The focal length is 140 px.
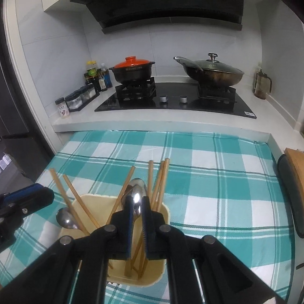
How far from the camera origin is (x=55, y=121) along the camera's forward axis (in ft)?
2.071

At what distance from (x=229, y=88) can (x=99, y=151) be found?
0.648m

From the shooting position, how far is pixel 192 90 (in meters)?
0.706

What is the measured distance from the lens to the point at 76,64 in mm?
716

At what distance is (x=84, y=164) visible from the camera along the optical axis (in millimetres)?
440

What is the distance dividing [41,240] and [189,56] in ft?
3.705

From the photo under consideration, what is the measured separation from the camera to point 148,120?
50.6 centimetres

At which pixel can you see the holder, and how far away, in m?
(92, 198), 0.210 m

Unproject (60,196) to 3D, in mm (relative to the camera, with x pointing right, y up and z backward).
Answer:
(-267, -129, -346)

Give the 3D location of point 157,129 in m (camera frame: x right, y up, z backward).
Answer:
(0.022, 0.082, -0.518)

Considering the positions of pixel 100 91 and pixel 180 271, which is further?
pixel 100 91

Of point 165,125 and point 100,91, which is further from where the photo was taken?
point 100,91

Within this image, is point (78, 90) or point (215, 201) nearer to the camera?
point (215, 201)

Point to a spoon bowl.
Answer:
[136,187]

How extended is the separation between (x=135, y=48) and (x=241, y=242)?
1.087 m

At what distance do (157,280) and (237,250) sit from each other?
0.671 feet

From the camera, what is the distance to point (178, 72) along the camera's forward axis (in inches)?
33.60

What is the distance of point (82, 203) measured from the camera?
0.671ft

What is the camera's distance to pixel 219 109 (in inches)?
20.91
